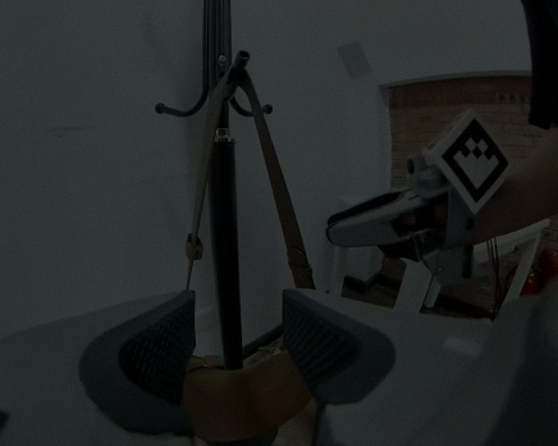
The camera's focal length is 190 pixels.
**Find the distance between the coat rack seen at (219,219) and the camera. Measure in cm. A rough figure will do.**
30 cm.

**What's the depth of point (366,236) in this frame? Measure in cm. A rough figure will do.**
20 cm.

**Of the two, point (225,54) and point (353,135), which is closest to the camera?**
Point (225,54).

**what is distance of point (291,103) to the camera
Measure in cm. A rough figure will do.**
75 cm.

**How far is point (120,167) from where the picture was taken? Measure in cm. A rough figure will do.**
38 cm.

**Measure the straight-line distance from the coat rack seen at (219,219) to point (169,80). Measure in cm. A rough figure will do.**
47 cm.

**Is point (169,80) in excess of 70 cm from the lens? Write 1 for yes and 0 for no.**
0

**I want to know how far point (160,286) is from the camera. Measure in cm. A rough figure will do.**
53 cm.

